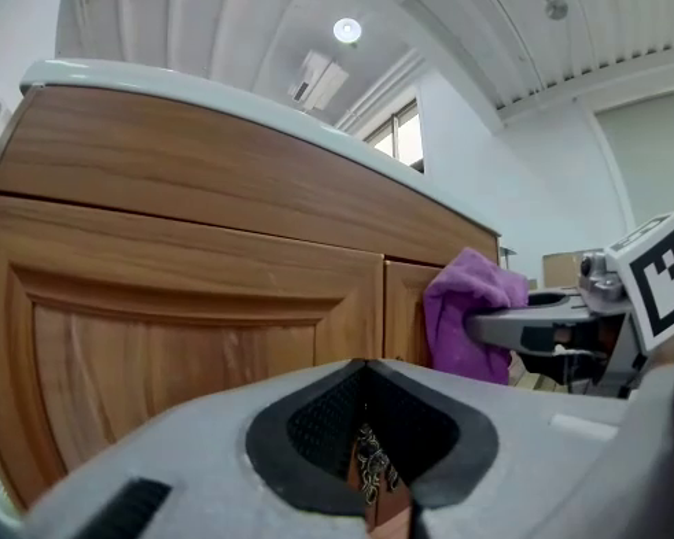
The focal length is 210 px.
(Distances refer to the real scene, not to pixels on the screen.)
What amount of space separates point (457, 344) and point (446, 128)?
363.5 centimetres

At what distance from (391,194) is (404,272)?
7.0 centimetres

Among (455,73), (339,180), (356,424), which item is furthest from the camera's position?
(455,73)

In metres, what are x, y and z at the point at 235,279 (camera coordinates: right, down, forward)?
(-0.054, 0.005, 0.107)

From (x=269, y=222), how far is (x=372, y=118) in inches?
216.74

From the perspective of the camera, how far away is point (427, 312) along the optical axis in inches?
6.85

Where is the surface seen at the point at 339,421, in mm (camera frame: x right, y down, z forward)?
(0, 68, 82)

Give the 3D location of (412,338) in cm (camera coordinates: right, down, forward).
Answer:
(6.5, 6.1, 17.1)

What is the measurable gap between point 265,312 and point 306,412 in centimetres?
6.3

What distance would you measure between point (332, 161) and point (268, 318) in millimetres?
116

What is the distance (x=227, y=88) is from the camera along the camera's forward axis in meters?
0.104

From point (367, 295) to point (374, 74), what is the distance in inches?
209.99

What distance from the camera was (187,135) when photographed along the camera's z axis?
0.094 metres

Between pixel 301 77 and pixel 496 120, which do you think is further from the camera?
pixel 301 77

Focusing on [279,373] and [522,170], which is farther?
[522,170]

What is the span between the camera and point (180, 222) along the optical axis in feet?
0.309

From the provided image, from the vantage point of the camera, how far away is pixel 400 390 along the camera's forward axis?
0.247ft

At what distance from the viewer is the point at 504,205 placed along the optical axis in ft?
6.099

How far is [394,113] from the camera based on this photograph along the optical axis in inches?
158.13

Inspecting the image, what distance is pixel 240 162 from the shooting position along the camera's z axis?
110 millimetres

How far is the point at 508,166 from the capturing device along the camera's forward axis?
179.3 centimetres

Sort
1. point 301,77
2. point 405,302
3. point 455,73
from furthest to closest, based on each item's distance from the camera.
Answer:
point 301,77, point 455,73, point 405,302

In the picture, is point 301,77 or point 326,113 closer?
point 301,77
